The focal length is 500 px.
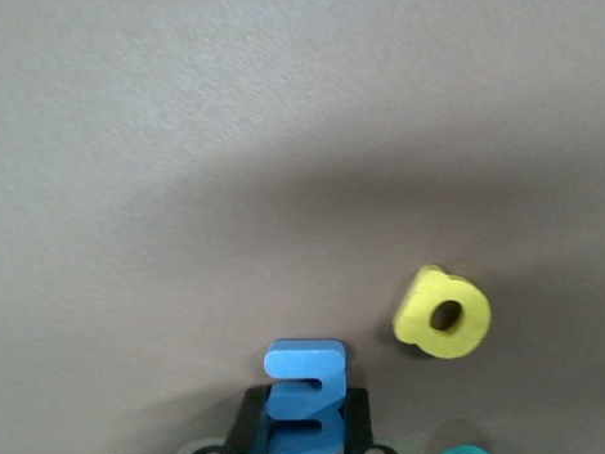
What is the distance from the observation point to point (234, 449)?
125 millimetres

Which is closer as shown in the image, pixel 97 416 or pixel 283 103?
pixel 283 103

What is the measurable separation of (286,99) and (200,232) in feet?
0.153

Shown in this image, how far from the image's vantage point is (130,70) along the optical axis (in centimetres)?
14.4

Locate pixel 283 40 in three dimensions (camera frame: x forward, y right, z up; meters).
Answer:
(0.140, -0.005, 0.052)

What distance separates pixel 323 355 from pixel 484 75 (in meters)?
0.094

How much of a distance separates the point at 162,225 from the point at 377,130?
0.069 meters

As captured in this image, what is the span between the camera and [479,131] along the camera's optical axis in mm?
141

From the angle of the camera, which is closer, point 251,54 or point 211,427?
point 251,54

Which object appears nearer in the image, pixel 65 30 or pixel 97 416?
pixel 65 30

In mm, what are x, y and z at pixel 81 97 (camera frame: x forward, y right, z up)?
(146, -63, 37)

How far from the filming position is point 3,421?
0.544 ft

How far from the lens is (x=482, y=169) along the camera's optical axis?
143 millimetres

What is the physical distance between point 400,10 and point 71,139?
0.331ft

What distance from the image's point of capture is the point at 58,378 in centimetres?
16.2

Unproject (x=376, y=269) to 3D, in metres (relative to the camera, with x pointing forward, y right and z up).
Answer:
(0.150, 0.023, -0.013)

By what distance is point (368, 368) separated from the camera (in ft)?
0.512

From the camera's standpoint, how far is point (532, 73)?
0.138 metres

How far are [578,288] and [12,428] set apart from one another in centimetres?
18.6

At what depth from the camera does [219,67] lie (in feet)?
0.467

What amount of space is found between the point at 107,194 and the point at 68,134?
20 millimetres
